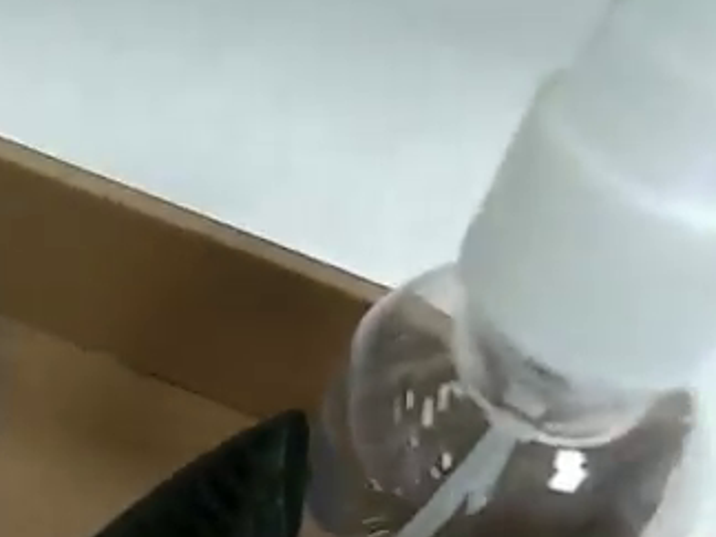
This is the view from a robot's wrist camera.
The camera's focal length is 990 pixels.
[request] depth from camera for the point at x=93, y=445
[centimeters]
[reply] about 20.1 centimeters
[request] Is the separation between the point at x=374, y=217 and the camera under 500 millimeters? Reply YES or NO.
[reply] YES
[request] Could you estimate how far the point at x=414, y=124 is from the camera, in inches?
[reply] about 11.5 inches
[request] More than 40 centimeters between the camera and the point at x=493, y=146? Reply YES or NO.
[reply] NO
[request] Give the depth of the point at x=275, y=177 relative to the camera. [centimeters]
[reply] about 27.0 centimeters
